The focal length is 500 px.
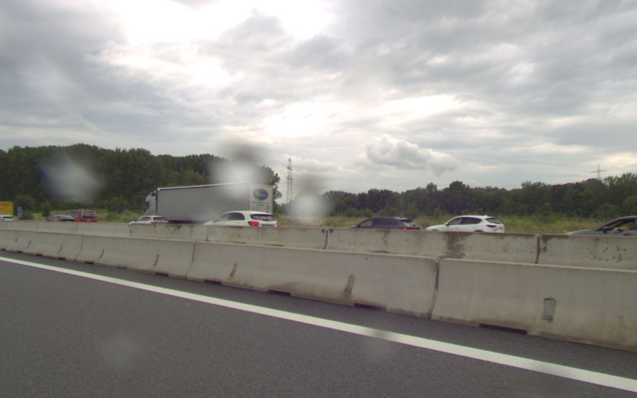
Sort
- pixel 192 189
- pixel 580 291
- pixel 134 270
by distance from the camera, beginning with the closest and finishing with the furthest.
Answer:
pixel 580 291 → pixel 134 270 → pixel 192 189

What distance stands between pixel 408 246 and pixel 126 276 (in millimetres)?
6787

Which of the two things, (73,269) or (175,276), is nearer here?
(175,276)

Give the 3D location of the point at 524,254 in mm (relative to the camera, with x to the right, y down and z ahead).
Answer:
(4316, 1128, 10128)

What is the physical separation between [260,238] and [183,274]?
5512 mm

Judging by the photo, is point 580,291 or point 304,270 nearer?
point 580,291

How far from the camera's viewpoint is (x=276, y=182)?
39403mm

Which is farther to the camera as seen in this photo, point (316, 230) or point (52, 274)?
point (316, 230)

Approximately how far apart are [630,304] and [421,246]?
274 inches

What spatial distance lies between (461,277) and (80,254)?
1233 cm

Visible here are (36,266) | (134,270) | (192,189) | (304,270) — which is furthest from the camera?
(192,189)

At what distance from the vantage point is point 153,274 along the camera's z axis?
11.6 metres

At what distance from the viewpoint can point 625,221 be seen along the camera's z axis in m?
37.1

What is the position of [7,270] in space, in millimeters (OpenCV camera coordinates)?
(-8182, 1846, 13554)

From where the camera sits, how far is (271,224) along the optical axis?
19.6 m

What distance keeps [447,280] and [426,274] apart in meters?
0.34

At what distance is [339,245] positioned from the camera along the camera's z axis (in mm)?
13761

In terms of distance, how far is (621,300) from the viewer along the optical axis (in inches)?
199

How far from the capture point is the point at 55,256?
52.5 feet

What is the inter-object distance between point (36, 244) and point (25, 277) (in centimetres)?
641

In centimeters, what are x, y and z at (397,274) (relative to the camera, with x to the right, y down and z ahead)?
(114, 106, 705)

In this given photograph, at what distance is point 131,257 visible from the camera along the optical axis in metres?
12.7

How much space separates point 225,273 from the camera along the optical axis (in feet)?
32.3
